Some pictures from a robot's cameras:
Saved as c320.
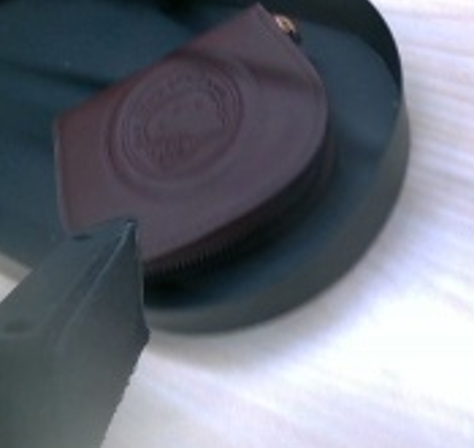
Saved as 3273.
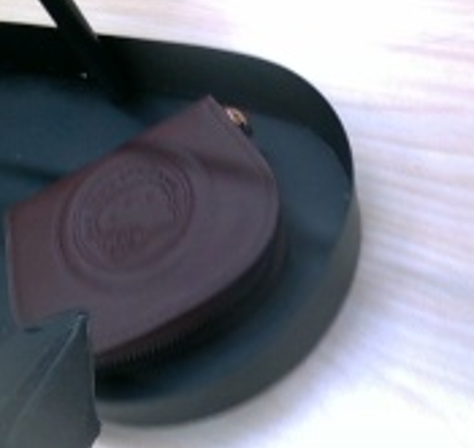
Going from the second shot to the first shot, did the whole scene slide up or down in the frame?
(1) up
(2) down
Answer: (1) up
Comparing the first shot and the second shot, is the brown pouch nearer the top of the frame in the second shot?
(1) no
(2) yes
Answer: (1) no
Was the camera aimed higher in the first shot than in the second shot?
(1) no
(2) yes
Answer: (1) no
